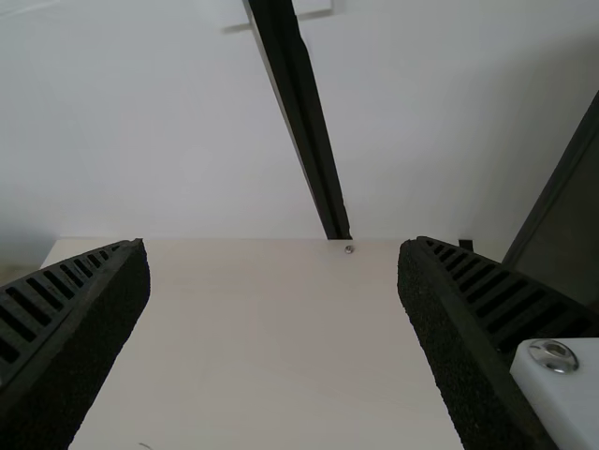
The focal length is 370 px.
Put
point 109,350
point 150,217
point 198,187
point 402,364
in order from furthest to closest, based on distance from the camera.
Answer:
point 150,217 → point 198,187 → point 402,364 → point 109,350

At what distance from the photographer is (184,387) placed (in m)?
0.51

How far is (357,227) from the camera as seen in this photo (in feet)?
1.81

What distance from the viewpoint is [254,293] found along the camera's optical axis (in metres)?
0.57

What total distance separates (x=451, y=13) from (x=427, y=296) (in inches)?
10.87

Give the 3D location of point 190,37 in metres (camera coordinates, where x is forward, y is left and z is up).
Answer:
(0.333, 0.100, 0.170)

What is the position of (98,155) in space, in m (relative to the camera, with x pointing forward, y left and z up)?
(0.497, 0.274, 0.094)

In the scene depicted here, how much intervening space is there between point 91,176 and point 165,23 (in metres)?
0.31

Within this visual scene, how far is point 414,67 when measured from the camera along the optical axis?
1.060 ft

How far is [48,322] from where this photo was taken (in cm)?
7.5

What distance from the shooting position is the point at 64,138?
1.566 ft

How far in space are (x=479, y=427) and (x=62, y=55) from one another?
460 mm

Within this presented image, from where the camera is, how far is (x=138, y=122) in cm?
43.4

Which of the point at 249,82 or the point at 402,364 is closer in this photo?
the point at 249,82

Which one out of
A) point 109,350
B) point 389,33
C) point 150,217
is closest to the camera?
point 109,350

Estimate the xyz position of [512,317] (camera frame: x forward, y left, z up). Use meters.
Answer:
(0.076, -0.044, -0.019)

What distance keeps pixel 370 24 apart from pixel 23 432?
0.33 meters

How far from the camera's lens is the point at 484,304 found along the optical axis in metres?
0.08

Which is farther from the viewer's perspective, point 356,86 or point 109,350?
point 356,86

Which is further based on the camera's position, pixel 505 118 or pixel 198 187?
pixel 198 187

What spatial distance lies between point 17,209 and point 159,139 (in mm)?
410

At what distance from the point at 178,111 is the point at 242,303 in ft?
0.96

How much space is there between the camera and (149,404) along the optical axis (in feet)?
1.66
